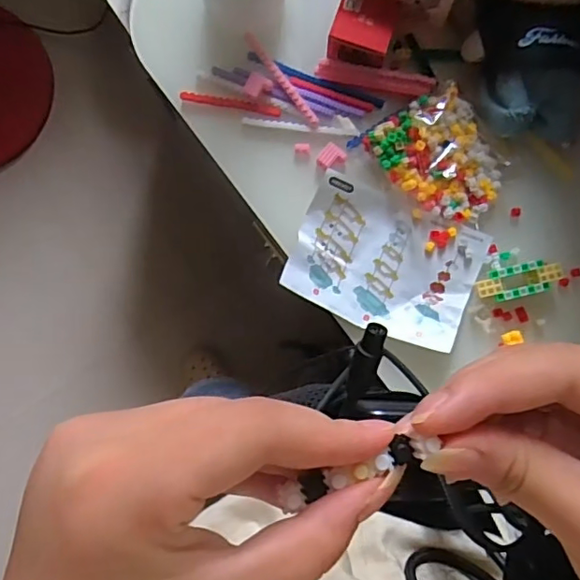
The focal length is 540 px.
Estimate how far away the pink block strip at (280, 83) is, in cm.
50.7
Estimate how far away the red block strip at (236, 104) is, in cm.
51.3
